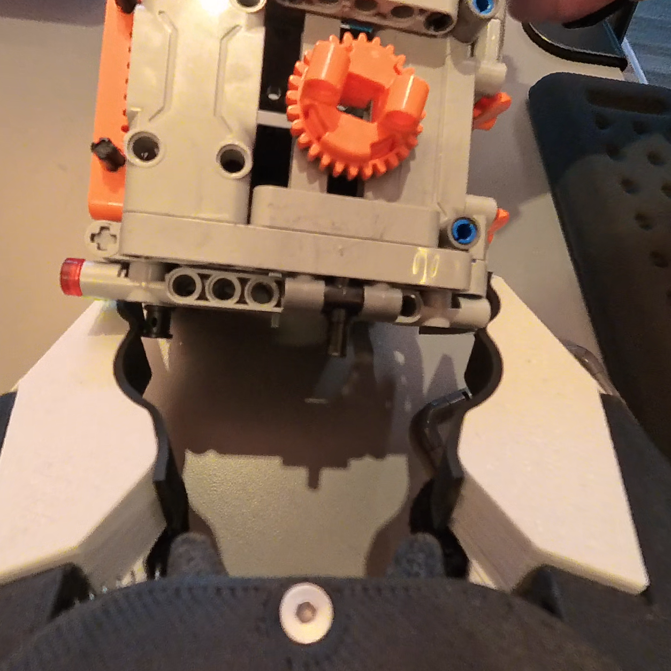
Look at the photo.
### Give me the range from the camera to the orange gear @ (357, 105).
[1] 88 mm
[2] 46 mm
[1] 88 mm

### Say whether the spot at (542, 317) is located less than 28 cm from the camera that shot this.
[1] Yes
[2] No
[1] Yes

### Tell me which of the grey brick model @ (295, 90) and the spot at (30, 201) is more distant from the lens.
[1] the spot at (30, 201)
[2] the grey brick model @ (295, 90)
[1] the spot at (30, 201)

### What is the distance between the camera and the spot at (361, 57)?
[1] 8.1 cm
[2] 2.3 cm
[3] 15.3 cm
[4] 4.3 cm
[1] 8.1 cm

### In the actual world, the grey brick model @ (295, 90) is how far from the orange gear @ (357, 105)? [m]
0.015 m

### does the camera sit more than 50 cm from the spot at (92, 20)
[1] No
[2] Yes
[1] No

